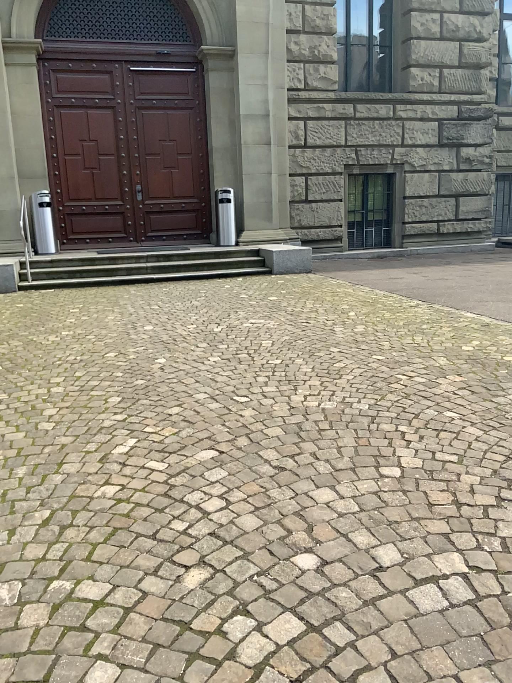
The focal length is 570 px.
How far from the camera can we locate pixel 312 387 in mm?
3750

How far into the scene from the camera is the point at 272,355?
4520 millimetres

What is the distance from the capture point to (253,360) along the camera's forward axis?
4387mm

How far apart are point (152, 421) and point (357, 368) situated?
1.63 metres

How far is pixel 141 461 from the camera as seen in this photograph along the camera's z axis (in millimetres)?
2744

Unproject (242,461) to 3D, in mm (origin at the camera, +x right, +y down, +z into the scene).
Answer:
(-58, 606, 2715)

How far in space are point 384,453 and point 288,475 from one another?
51 cm

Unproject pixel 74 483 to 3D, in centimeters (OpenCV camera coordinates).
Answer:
(-81, 67, 255)

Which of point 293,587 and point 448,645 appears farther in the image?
point 293,587

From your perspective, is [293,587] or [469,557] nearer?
[293,587]

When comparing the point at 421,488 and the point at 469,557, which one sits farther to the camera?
the point at 421,488

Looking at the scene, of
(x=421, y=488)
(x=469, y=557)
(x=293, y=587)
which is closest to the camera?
(x=293, y=587)

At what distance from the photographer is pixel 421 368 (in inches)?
163

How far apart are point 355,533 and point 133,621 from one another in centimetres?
84

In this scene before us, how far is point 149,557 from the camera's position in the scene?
6.50ft

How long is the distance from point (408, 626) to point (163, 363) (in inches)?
121

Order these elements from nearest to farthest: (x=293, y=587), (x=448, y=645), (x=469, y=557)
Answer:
(x=448, y=645) < (x=293, y=587) < (x=469, y=557)

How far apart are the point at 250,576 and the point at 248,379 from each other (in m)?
2.13

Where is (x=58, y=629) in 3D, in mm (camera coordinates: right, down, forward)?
(-567, 854, 1650)

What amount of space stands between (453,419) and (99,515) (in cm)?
196

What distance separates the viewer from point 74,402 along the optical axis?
3.61m

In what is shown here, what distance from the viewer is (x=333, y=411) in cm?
333

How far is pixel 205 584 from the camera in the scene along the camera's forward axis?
6.01ft
